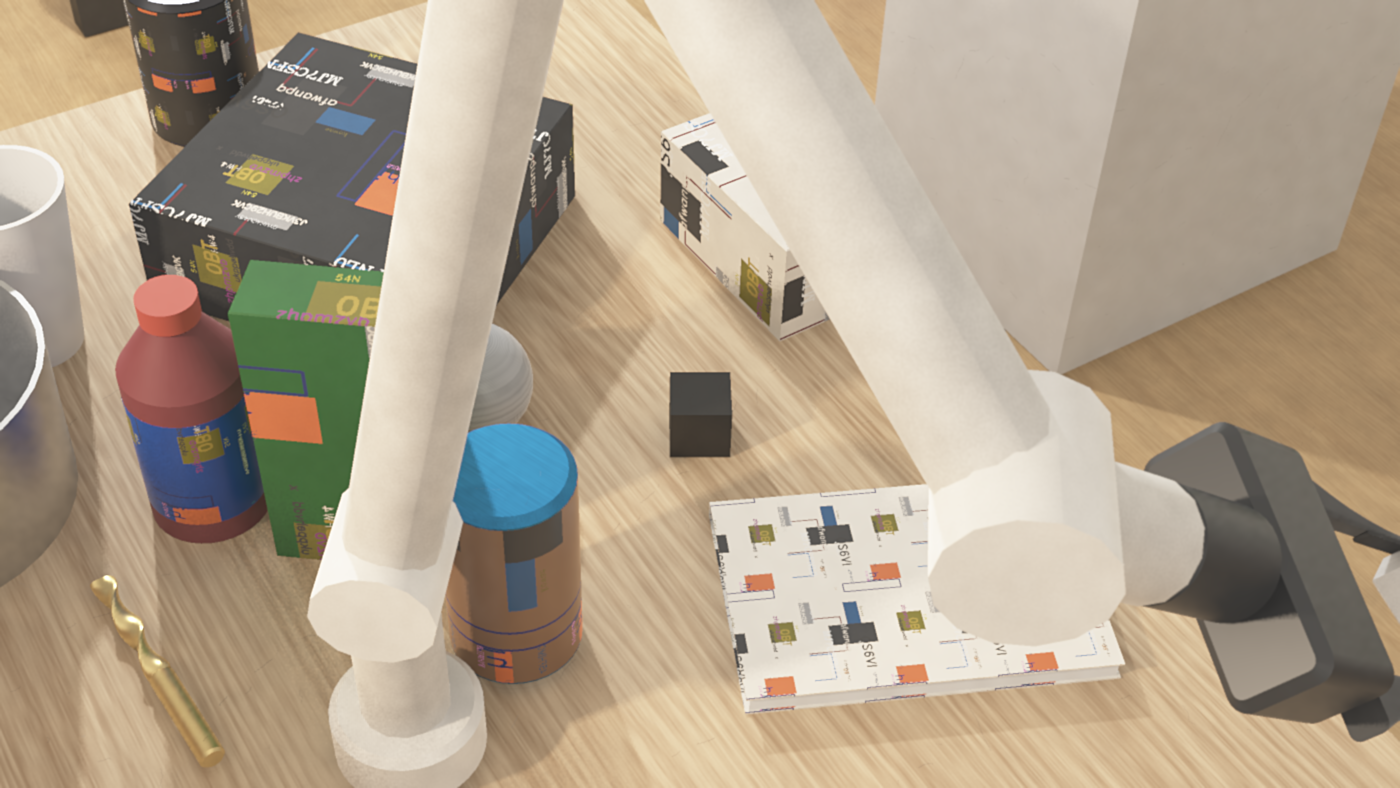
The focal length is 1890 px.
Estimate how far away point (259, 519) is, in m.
0.99
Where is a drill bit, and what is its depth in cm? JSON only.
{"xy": [161, 677], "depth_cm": 90.6}
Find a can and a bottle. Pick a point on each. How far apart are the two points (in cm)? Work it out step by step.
Can: pixel (516, 555), depth ≈ 85.3 cm
Bottle: pixel (189, 416), depth ≈ 91.9 cm
Offset across the image ≈ 17.7 cm
Depth offset = 91.9 - 85.3 = 6.6 cm
Total distance = √(offset across the image² + depth offset²) = √(17.7² + 6.6²) = 18.9 cm
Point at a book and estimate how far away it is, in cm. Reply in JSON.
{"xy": [862, 608], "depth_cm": 94.8}
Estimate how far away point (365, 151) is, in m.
1.10
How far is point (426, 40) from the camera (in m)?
0.60
